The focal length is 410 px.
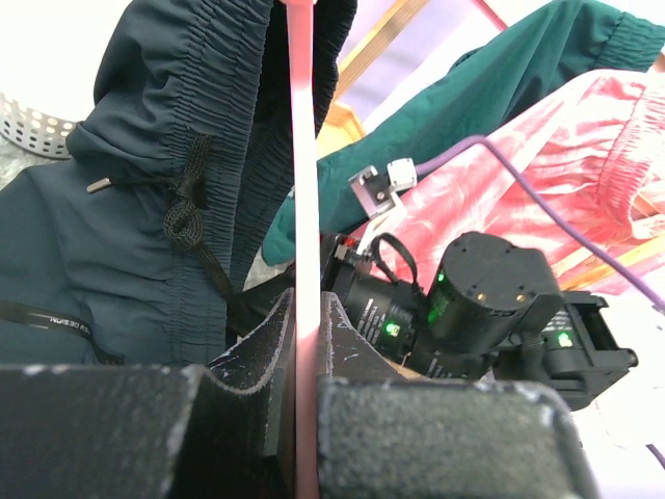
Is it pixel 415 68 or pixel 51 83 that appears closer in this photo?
pixel 51 83

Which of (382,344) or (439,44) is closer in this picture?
(382,344)

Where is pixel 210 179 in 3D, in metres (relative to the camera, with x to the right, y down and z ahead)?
(-0.056, -0.034, 0.189)

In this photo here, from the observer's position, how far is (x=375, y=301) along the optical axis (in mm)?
295

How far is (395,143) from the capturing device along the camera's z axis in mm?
455

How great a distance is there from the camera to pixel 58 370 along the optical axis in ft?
0.113

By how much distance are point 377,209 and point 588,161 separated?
279 mm

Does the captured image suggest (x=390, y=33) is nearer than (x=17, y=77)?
No

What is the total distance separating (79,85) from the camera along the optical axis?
436mm

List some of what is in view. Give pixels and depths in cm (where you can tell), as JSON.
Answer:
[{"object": "hanger", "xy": [304, 208]}, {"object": "shorts", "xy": [114, 240], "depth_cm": 20.5}]

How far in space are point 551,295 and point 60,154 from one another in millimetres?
462

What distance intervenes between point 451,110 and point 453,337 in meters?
0.276

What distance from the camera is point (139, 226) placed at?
0.680 feet

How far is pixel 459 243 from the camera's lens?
24.2 cm

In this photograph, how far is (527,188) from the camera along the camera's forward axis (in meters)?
0.465

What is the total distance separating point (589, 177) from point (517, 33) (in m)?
0.179

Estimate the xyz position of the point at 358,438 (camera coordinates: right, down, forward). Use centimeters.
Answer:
(0.2, 1.4, 3.1)

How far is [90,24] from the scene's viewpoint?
1.563 ft
